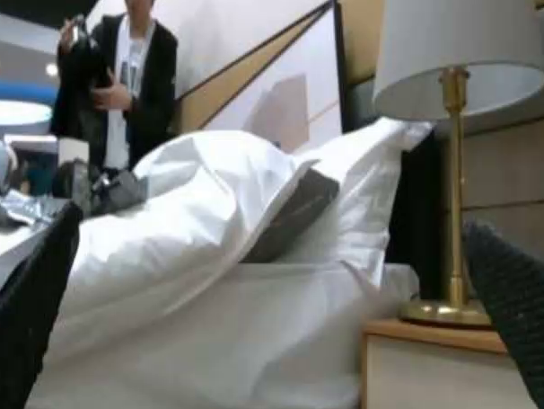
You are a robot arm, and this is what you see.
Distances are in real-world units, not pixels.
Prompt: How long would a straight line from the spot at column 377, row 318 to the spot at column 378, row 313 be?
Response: Around 0.3 inches, point to point.

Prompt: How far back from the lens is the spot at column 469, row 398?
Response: Approximately 27.7 inches.

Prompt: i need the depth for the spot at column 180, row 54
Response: Approximately 85.8 inches.

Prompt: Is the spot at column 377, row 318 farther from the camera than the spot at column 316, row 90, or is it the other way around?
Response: The spot at column 316, row 90, by depth.

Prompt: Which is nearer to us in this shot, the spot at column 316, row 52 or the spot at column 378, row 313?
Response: The spot at column 378, row 313 is closer to the camera.

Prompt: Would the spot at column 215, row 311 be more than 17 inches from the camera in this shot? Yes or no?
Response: Yes.

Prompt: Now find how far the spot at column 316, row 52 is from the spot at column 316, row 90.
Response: ~3.5 inches

